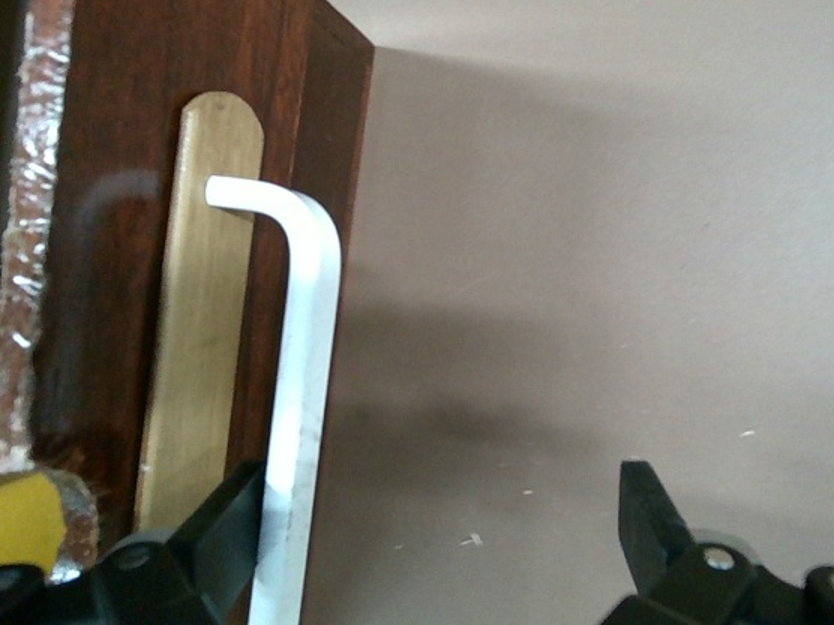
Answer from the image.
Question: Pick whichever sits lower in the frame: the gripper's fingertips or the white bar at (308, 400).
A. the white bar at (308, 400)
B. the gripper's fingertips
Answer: B

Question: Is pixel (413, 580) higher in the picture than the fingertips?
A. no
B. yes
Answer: A

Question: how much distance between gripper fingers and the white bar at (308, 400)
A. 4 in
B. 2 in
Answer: B

